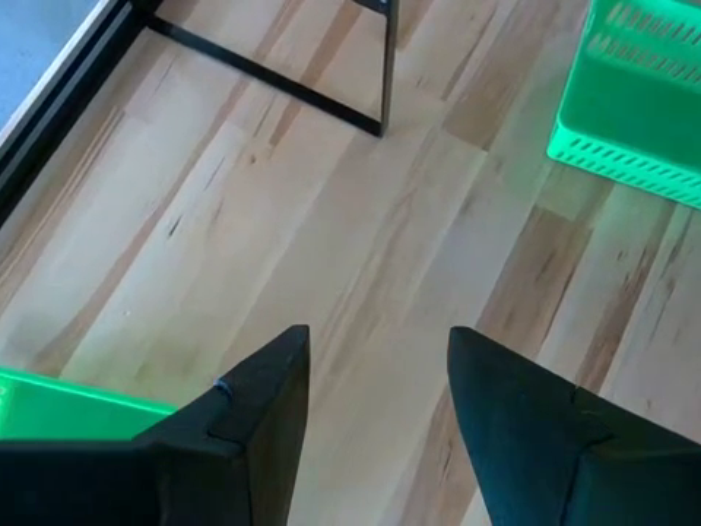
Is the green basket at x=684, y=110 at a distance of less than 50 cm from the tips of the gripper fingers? Yes.
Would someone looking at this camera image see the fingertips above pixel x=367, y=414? Yes.
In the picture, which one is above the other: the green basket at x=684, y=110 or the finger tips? The green basket at x=684, y=110.
